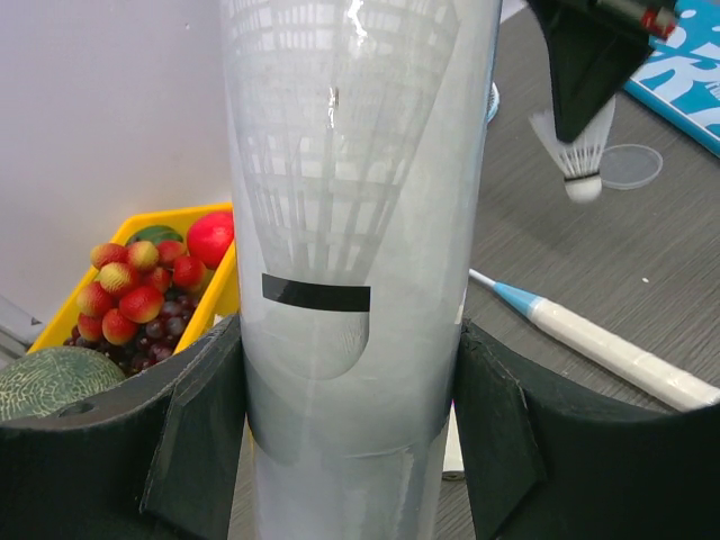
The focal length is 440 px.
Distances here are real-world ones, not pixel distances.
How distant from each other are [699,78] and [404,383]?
0.60m

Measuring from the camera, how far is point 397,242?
92 millimetres

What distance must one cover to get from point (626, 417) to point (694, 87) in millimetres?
591

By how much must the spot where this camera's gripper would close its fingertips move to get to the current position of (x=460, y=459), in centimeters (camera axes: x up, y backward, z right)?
(-11.6, -16.5, 7.4)

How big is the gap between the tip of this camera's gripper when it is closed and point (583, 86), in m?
0.26

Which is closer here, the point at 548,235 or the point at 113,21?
the point at 548,235

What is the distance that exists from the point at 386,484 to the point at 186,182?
66.0 centimetres

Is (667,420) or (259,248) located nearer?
(667,420)

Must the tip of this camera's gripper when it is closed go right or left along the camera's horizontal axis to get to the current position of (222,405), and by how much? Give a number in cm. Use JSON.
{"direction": "left", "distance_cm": 3.1}

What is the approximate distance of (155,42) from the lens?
0.57 metres

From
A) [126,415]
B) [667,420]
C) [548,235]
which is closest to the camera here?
[667,420]

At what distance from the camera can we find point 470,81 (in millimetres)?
88

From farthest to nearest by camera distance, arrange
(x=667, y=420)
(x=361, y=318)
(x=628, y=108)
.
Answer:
(x=628, y=108)
(x=361, y=318)
(x=667, y=420)

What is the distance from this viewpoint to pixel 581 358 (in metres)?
0.36

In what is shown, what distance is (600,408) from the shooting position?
0.07m

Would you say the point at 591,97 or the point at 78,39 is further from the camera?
the point at 78,39

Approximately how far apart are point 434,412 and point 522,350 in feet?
0.95

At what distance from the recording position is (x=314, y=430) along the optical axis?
0.358ft

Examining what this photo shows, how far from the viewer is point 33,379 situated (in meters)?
0.36

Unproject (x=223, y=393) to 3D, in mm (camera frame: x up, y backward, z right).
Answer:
(-30, -109, -34)

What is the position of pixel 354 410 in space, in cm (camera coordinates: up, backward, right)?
(-3.3, -10.6, -0.1)

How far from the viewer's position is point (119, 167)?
62.6cm

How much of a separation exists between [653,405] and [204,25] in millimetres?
663

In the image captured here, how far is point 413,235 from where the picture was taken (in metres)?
0.09

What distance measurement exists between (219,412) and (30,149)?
63.4 cm

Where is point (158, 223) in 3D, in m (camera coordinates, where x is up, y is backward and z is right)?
(0.071, -0.635, -0.294)

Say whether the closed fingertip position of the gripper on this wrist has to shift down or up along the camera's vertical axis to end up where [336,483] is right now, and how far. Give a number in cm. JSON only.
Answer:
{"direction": "down", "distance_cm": 3.7}
